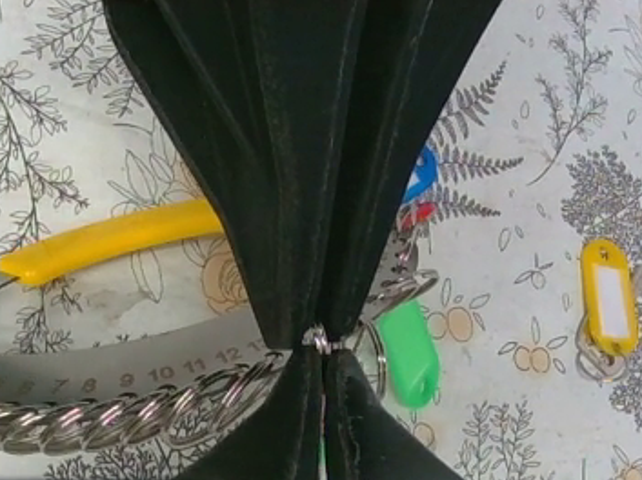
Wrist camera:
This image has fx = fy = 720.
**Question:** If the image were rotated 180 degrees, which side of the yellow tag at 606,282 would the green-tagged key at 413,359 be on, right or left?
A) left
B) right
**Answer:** B)

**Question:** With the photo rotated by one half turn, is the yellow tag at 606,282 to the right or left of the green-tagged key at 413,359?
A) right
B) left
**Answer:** B)

